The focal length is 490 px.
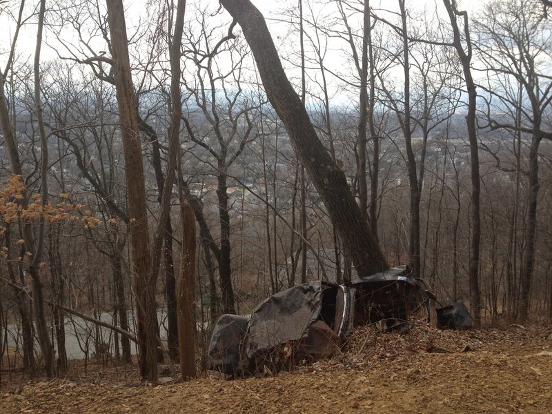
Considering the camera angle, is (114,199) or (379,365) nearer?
(379,365)

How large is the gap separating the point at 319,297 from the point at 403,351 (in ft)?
4.08

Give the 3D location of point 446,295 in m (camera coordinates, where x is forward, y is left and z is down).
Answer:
(20.25, -7.13, 3.70)

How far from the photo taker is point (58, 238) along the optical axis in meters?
14.0

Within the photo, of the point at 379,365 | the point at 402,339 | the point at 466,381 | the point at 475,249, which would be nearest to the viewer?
the point at 466,381

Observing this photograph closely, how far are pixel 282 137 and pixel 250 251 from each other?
4987 millimetres

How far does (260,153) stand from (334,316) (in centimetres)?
1152

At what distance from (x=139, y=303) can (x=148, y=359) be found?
857mm

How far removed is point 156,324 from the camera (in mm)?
9461

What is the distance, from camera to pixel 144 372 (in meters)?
7.30

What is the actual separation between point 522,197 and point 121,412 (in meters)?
23.0

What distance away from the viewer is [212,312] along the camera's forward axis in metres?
14.5

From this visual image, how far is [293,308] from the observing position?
609 centimetres

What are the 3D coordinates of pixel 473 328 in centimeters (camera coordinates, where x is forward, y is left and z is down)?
(814, -332, 204)

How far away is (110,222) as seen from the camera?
24.8 feet

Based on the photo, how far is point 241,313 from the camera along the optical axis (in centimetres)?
1803

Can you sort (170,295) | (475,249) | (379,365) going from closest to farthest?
(379,365)
(475,249)
(170,295)

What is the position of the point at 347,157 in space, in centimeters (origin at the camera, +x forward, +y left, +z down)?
(1783, -262, -181)

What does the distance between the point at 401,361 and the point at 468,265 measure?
810 inches

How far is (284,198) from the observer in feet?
60.1

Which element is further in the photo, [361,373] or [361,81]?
[361,81]

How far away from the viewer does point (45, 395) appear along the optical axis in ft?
13.3

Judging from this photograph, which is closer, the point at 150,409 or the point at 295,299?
the point at 150,409
